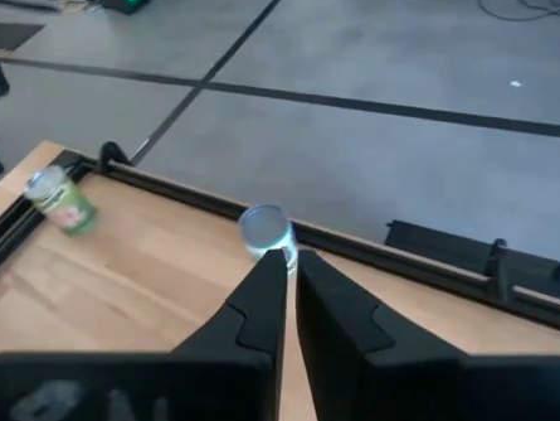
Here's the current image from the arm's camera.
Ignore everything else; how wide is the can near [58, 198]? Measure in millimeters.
66 millimeters, roughly.
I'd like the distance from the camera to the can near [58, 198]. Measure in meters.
Its depth is about 0.632 meters.
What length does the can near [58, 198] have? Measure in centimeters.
Probably 12.1 centimeters.
